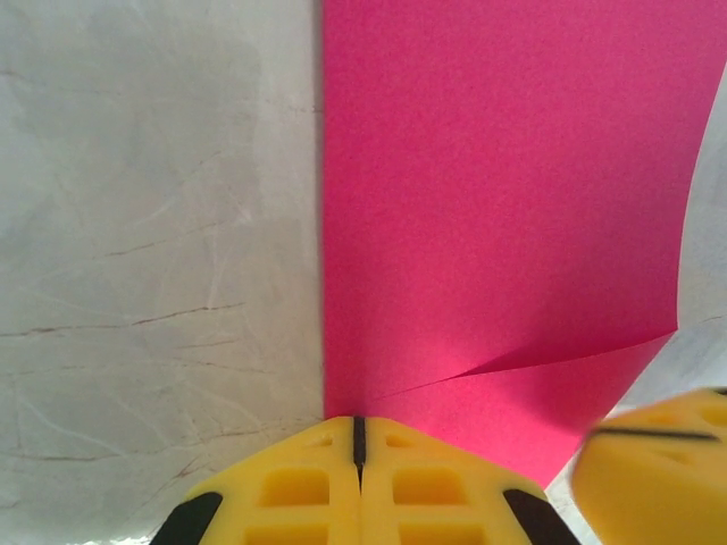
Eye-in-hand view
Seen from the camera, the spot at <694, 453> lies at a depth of 3 inches.
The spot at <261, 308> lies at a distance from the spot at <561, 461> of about 4 inches.
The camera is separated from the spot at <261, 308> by 3 inches.
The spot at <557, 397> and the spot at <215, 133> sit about 4 inches from each other.
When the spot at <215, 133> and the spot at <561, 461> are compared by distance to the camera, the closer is the spot at <215, 133>.
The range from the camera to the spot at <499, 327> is 4 inches.
